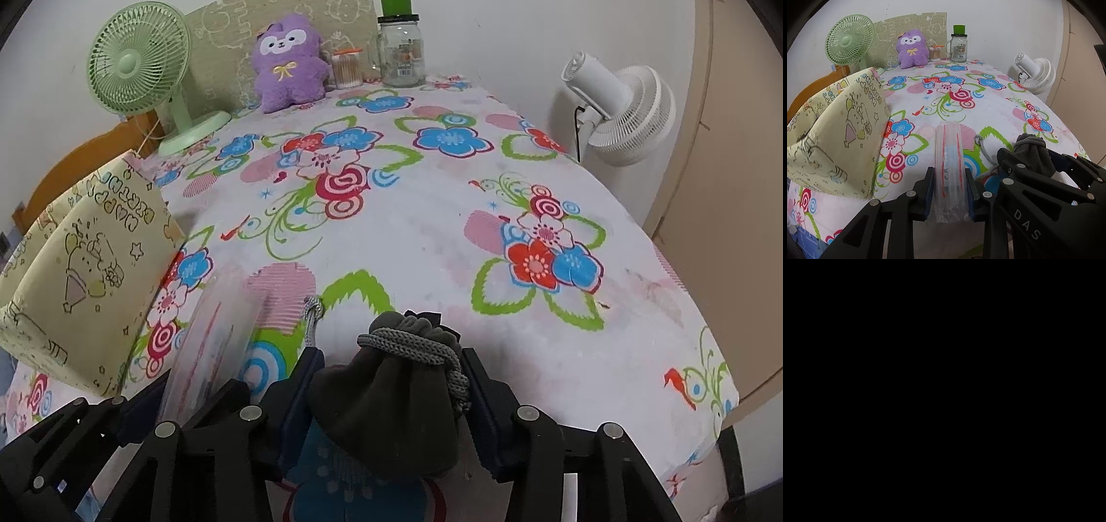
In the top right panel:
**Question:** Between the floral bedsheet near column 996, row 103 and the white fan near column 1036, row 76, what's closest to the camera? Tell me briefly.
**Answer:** The floral bedsheet is nearer.

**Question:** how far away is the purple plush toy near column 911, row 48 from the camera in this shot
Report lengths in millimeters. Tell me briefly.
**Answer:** The camera is 395 millimeters from the purple plush toy near column 911, row 48.

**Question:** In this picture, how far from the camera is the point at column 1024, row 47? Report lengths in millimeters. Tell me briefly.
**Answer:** The camera is 551 millimeters from the point at column 1024, row 47.

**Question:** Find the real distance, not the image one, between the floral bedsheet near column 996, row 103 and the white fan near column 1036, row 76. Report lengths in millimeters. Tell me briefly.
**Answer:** 608 millimeters or so.

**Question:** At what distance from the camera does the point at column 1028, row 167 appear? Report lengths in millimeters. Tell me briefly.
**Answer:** 85 millimeters, roughly.

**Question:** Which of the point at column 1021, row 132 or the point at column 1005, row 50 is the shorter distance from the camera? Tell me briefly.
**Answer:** The closer one is the point at column 1021, row 132.

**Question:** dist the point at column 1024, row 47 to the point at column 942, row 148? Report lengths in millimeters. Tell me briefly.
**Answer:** Around 960 millimeters, point to point.

